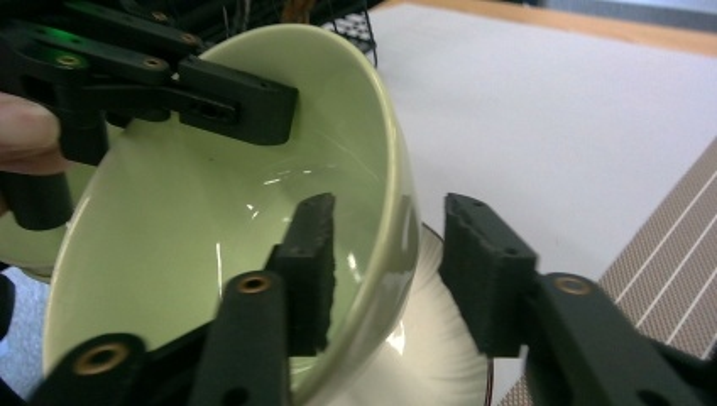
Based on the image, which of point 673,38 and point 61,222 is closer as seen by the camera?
point 61,222

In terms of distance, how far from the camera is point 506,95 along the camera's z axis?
1.088 ft

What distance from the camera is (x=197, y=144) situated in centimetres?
14.9

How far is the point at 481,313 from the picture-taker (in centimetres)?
8.0

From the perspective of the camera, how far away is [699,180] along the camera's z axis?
23.2 centimetres

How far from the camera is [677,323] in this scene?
182mm

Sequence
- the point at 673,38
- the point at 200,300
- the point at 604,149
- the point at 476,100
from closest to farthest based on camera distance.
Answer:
the point at 200,300
the point at 604,149
the point at 476,100
the point at 673,38

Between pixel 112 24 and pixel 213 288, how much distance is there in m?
0.106

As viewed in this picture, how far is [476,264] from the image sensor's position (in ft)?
0.269

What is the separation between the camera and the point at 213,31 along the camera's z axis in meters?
0.339

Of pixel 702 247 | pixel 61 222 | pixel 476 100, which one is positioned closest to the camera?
pixel 61 222

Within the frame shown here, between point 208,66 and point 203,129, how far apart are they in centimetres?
2.2

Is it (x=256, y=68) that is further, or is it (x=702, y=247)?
(x=702, y=247)

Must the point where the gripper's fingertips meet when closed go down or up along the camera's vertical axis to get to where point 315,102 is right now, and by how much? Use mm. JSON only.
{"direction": "up", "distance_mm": 42}

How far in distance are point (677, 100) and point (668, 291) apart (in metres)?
0.176

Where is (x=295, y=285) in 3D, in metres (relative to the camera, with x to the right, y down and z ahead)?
(-0.012, 0.016, 0.070)

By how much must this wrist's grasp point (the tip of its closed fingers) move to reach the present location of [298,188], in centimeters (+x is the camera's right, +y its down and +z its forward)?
(-3.4, -1.2, 4.3)

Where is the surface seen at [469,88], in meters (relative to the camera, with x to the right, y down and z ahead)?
(0.108, -0.108, 0.352)

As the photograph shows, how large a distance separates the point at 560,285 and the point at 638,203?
0.214m

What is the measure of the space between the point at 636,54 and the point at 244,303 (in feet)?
1.356

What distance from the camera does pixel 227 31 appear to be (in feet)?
1.034

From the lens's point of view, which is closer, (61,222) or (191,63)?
(191,63)

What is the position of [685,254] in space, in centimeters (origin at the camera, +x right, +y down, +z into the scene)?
(18.3, 2.9, 20.3)

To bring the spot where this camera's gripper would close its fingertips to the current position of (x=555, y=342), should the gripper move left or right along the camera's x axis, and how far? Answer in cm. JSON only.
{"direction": "right", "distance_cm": 2.4}

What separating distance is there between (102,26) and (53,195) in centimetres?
8.1

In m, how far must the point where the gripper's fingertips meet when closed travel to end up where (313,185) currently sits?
0.050

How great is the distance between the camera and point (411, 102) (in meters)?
0.357
